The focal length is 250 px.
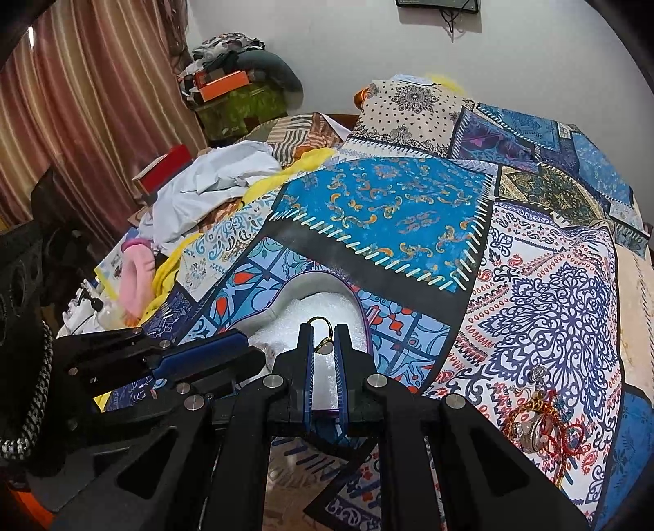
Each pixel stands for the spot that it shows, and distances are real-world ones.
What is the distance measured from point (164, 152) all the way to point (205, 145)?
0.296 meters

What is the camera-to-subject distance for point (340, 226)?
0.239 meters

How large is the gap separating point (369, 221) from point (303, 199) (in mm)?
73

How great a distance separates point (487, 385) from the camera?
0.333ft

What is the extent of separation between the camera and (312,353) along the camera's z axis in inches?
3.90

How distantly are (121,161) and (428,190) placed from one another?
5.727 ft

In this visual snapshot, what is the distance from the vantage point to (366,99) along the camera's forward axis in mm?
494

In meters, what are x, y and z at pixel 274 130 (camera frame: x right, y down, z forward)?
(-0.186, -0.598, 0.948)

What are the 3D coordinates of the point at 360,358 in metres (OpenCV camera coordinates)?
(0.016, 0.034, 0.093)

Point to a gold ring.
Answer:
[322,333]

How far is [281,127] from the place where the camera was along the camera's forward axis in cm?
93.5

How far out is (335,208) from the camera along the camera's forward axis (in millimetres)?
250

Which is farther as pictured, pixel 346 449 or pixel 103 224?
pixel 103 224

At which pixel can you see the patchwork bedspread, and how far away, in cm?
(388, 213), 24.8 cm

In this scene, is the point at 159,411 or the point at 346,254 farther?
the point at 346,254

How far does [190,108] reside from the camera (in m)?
1.252

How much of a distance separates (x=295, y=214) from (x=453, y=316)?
176mm

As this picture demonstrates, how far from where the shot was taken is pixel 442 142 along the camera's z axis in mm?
417

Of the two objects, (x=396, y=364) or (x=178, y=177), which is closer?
(x=396, y=364)
